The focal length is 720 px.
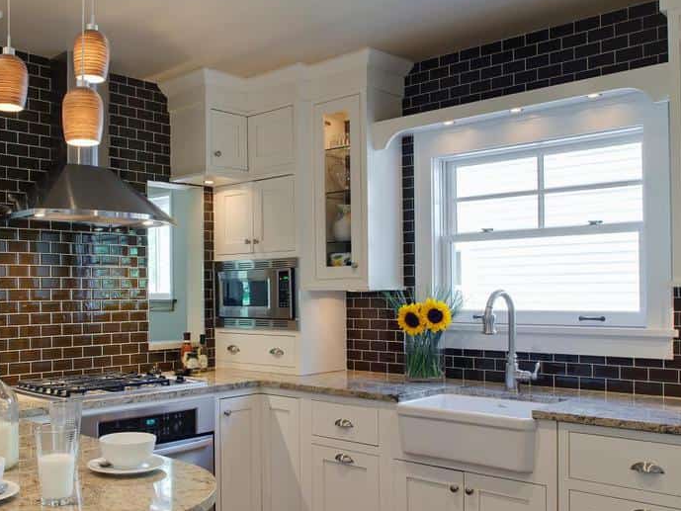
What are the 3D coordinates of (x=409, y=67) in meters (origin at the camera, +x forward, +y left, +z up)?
(3.94, -0.37, 1.01)

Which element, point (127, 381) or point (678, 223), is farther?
point (127, 381)

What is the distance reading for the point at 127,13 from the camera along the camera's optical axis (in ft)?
10.5

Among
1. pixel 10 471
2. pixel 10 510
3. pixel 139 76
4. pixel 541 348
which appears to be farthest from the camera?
pixel 139 76

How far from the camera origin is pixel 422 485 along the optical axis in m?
3.02

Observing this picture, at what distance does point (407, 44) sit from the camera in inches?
145

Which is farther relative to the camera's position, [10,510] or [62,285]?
[62,285]

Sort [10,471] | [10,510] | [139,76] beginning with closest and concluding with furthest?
[10,510], [10,471], [139,76]

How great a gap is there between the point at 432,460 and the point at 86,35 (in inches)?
82.0

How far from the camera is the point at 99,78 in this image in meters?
1.96

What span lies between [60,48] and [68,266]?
3.60 ft

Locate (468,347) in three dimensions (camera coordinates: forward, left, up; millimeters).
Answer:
(3631, -641, -463)

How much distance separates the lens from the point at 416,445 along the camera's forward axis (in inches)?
119

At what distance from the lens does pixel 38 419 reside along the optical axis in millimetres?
2819

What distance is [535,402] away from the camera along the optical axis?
3065 mm

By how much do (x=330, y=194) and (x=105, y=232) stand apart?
124cm

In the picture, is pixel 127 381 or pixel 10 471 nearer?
pixel 10 471

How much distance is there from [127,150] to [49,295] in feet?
3.00

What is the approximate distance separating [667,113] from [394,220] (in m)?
1.39

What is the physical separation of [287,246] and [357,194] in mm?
515

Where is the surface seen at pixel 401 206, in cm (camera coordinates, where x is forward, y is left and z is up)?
(391, -33, 26)

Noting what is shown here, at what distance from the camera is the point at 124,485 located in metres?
1.65

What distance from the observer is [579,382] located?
10.7ft
